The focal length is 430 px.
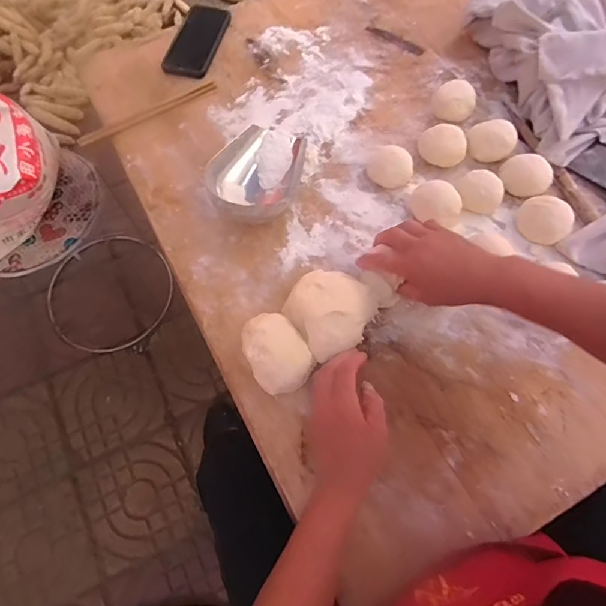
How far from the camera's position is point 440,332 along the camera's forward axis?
55.5cm

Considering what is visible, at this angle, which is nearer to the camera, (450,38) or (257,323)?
(257,323)

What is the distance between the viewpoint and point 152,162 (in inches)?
25.30

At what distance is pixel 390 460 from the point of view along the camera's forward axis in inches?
19.22

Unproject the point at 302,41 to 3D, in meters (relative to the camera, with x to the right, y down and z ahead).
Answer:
(-0.002, -0.464, 0.756)

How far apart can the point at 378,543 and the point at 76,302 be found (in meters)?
1.045

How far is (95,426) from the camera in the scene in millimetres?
1062

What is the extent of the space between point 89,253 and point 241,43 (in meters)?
0.775

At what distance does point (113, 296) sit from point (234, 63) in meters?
0.711

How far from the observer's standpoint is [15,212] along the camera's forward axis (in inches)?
27.56

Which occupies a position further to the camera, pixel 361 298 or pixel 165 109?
pixel 165 109

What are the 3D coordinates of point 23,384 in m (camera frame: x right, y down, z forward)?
(-0.727, 0.211, 1.090)

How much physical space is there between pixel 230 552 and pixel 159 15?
5.952 feet

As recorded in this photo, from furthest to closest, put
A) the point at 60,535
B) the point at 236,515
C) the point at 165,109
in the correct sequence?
the point at 60,535 → the point at 165,109 → the point at 236,515

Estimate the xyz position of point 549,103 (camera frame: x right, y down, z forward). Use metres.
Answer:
(0.356, -0.289, 0.632)

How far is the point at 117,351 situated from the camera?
1.127 meters

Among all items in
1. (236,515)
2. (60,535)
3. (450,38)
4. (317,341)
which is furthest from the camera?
(60,535)

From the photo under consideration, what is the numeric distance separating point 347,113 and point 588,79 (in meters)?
0.344

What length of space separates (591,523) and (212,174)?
2.223 feet

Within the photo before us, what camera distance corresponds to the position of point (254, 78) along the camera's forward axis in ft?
2.340

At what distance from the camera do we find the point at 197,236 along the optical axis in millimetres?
600

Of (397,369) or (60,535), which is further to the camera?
(60,535)

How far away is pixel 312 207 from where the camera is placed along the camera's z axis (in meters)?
0.622
